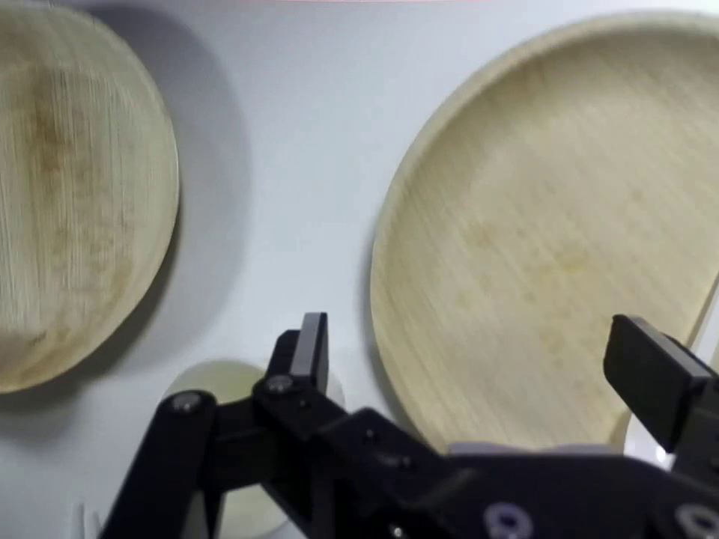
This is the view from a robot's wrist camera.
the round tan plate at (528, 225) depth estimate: 28.3cm
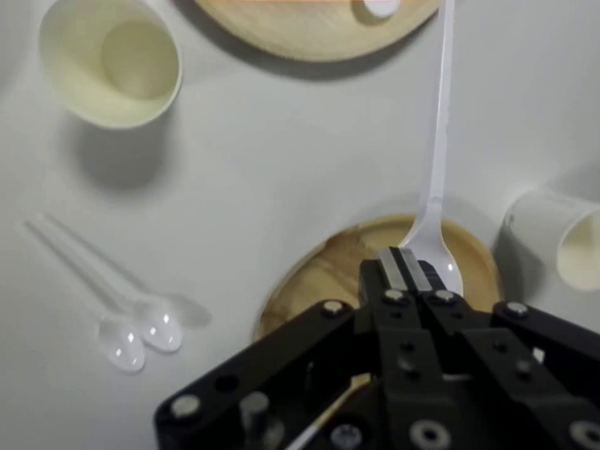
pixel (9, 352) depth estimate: 41.2cm
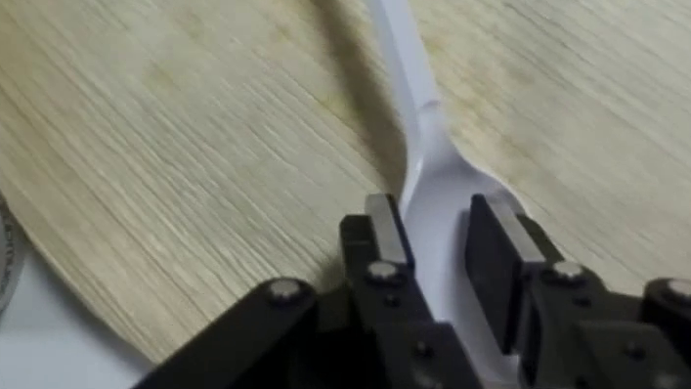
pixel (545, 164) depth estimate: 18.5cm
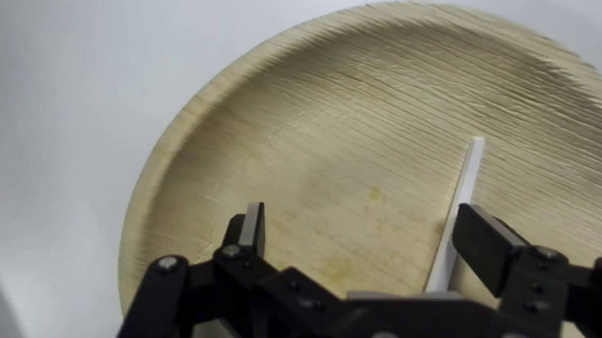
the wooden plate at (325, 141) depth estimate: 17.8cm
